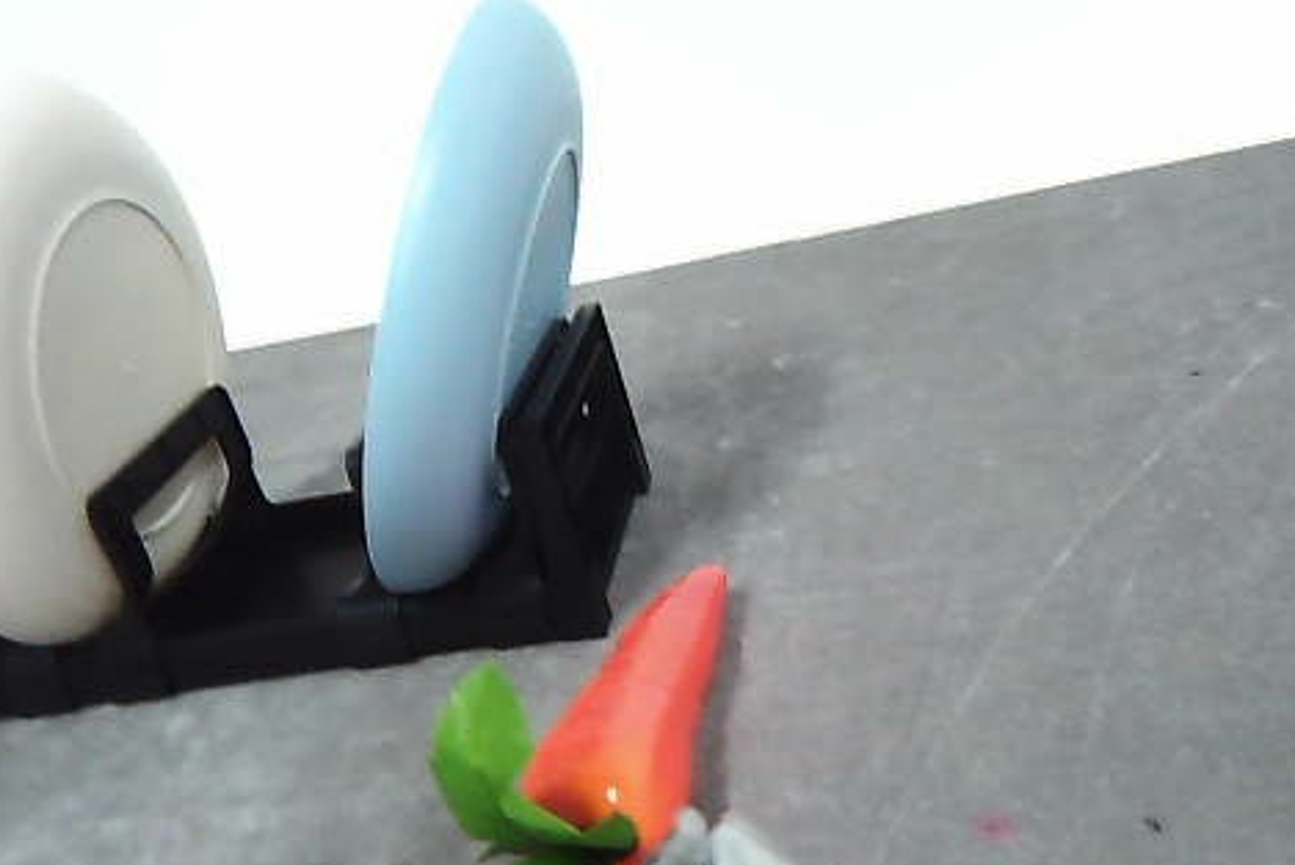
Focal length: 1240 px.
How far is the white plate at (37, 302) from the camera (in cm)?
40.0
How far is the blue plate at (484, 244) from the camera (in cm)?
37.5
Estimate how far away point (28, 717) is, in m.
0.466
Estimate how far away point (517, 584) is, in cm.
42.4
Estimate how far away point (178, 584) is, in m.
0.477
